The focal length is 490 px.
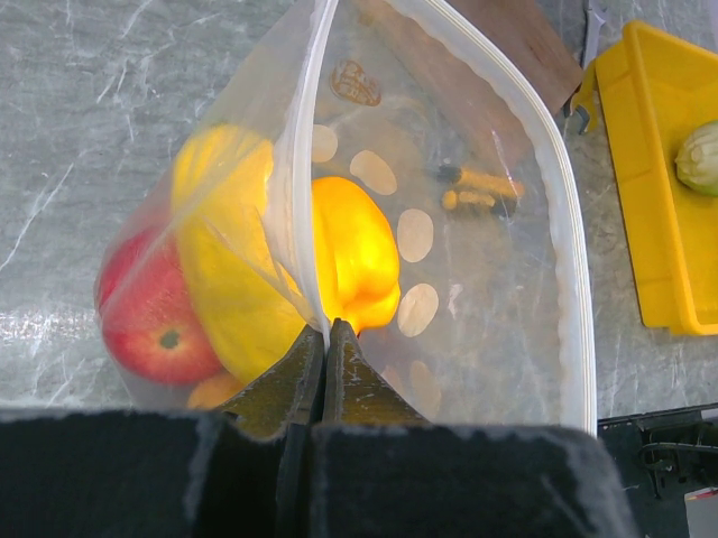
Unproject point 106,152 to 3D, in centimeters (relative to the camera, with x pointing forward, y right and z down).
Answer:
(32.5, -17.2, -7.9)

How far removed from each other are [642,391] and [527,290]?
7.59 inches

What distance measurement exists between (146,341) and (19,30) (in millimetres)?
255

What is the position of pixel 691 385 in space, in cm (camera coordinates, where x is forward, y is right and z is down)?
(57.9, 39.9, 13.9)

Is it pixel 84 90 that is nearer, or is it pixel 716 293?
pixel 84 90

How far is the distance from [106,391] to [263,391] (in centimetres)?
25.6

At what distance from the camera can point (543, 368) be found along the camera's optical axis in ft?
1.55

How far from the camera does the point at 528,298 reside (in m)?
0.48

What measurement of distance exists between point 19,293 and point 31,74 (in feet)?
0.48

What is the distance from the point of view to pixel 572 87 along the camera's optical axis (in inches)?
22.42

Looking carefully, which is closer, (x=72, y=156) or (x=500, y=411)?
(x=72, y=156)

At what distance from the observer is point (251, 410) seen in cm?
7.9

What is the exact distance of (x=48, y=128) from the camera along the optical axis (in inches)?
12.28

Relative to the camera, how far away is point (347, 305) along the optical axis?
0.23 m

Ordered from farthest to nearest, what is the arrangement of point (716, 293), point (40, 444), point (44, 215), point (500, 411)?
point (716, 293)
point (500, 411)
point (44, 215)
point (40, 444)

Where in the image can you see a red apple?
(148,321)

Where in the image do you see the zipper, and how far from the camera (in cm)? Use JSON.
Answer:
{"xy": [301, 168], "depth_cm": 12.5}

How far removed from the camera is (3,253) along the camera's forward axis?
0.29 metres

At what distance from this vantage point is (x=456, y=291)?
17.24 inches
